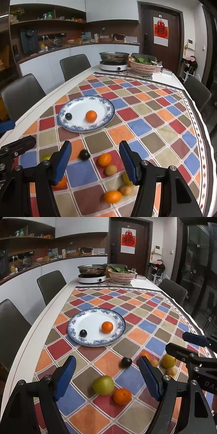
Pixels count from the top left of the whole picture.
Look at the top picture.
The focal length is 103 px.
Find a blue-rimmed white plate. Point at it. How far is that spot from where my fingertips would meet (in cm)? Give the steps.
Where the fingertips would meet: at (95, 143), depth ≈ 12.9 cm
Blue-rimmed white plate: at (107, 106), depth ≈ 40.1 cm
Ahead = object depth - fingertip depth = 40.1 - 12.9 = 27.2 cm
Right of the fingertips ≈ 4.6 cm
Down from the fingertips ≈ -6.8 cm
Total distance = √(ahead² + right² + down²) = √(27.2² + 4.6² + (-6.8)²) = 28.4 cm
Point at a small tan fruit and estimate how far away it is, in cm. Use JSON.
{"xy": [111, 170], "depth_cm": 20.4}
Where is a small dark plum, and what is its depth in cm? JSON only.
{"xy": [68, 116], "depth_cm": 35.7}
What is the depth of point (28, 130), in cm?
34.0
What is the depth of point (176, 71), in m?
1.625
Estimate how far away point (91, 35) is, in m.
1.783
